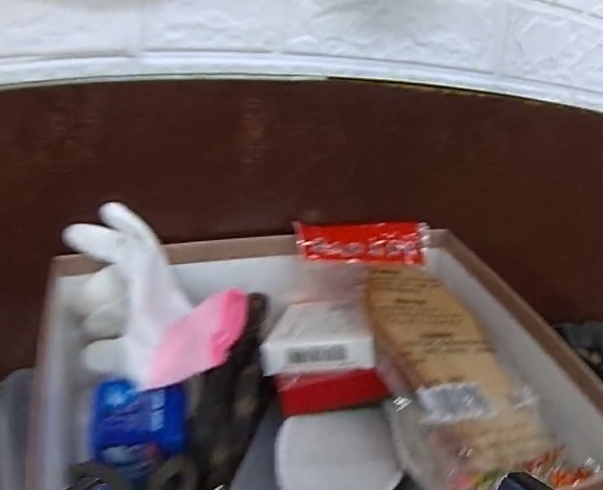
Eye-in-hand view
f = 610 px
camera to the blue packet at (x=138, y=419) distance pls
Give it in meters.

About 0.327 m from the camera.

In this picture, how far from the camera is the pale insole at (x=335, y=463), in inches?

About 12.3 in.

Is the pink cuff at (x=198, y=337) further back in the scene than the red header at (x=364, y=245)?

no

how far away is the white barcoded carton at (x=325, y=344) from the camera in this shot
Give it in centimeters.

35.6 cm or so.

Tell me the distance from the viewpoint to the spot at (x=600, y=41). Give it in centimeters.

51.7 cm from the camera.

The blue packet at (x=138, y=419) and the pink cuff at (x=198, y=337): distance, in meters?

My estimate is 0.061 m.

